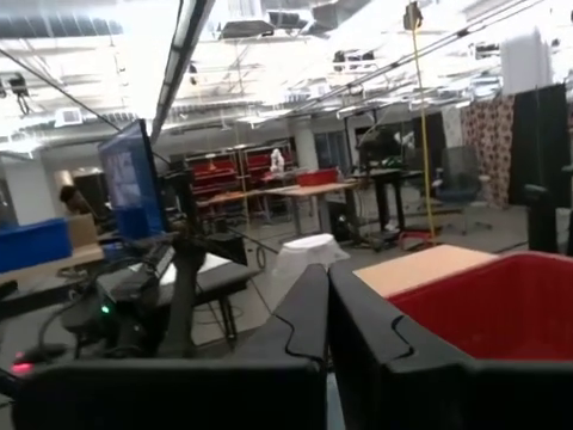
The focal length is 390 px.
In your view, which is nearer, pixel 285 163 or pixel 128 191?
pixel 128 191

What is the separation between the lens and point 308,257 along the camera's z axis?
2459mm

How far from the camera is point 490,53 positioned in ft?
13.279

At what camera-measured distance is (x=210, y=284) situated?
1167 mm

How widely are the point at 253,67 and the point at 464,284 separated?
381.5 centimetres

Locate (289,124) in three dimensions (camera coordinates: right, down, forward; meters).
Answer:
(0.034, -1.006, 4.296)

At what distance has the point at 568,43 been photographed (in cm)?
347.1

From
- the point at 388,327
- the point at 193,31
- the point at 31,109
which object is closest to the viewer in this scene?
the point at 388,327

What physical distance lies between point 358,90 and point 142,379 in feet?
14.944

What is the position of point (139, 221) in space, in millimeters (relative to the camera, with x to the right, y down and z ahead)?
(-440, 20, 1148)

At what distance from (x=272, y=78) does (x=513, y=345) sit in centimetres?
384.3

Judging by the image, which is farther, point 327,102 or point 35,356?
point 327,102

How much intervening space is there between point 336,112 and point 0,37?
120.52 inches

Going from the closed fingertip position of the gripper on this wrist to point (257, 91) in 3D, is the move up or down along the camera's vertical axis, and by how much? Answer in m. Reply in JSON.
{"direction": "up", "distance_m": 1.354}

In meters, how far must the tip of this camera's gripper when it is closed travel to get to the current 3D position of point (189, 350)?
0.716

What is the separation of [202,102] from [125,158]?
3.138 metres

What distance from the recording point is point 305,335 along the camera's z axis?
0.065 meters

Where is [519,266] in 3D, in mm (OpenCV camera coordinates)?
(492, 110, 801)

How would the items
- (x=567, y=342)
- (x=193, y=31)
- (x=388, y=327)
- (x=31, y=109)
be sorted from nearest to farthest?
(x=388, y=327), (x=567, y=342), (x=193, y=31), (x=31, y=109)

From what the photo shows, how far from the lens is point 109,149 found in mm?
1251

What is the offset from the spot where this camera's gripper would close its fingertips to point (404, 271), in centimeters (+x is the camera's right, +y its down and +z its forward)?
(41.6, 18.7, 128.4)

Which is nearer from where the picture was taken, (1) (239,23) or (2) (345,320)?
(2) (345,320)

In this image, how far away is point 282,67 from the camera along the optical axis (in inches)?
163.29

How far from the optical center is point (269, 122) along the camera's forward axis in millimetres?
4238

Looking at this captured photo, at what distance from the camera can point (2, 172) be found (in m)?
3.581

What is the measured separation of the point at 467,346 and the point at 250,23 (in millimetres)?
2752

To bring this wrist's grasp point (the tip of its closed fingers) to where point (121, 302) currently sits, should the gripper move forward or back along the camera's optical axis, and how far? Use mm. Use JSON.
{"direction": "forward", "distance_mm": 498}
